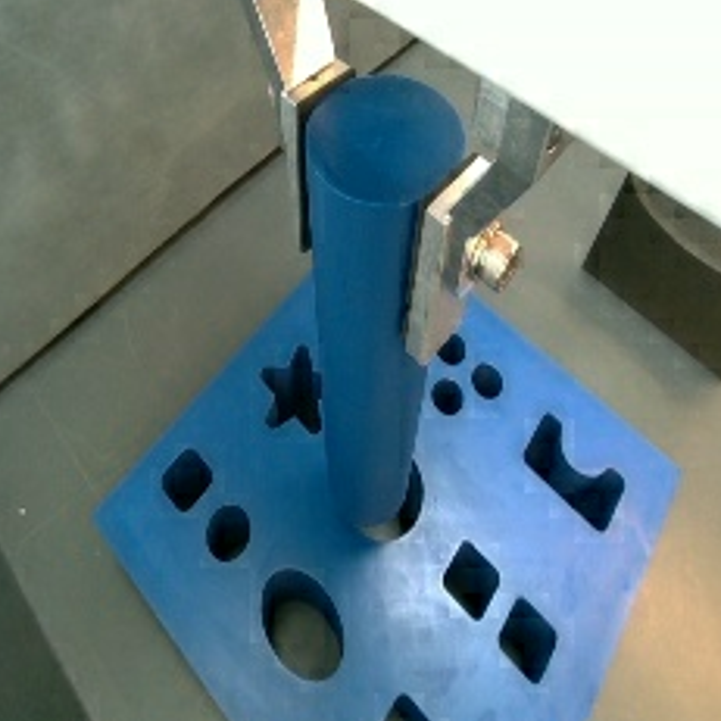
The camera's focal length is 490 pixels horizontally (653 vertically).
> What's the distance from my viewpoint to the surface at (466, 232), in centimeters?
Depth: 11.7 cm.
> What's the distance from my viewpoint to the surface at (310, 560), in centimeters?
Depth: 24.5 cm.
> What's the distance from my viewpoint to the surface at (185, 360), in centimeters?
Depth: 34.7 cm.
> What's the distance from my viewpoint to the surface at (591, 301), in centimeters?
Depth: 39.3 cm.
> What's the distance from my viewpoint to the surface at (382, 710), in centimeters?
Depth: 21.9 cm.
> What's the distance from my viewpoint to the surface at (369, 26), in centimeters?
Depth: 48.6 cm.
